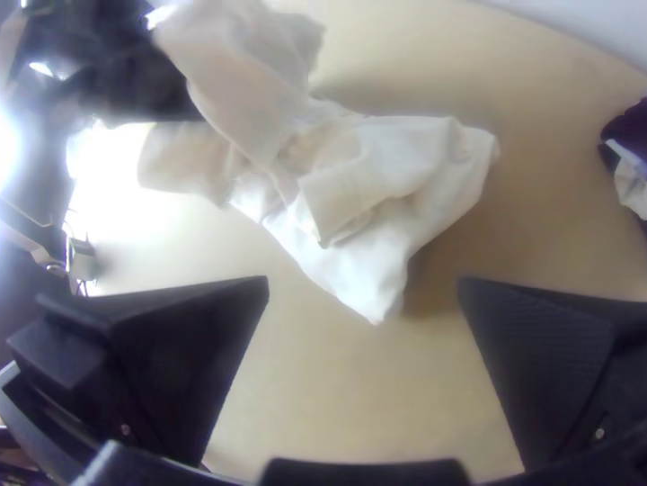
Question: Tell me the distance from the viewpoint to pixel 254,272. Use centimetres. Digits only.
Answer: 34.6

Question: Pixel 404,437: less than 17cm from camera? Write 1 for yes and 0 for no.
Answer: 0

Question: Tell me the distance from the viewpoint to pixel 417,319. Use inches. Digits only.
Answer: 10.7

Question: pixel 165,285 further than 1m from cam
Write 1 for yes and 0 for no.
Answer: 0

